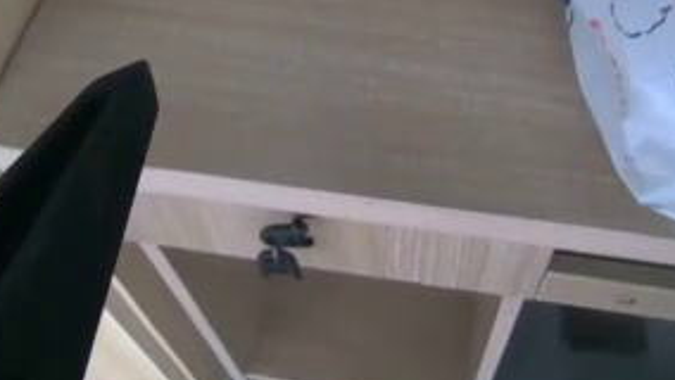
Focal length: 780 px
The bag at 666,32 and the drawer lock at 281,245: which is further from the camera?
drawer lock
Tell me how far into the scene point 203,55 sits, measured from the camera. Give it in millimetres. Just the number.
451
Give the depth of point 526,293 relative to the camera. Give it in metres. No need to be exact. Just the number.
0.52
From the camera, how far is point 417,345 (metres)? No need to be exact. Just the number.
0.97
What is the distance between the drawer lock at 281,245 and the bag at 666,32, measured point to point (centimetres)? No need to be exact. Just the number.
24
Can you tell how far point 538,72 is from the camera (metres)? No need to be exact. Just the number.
0.44
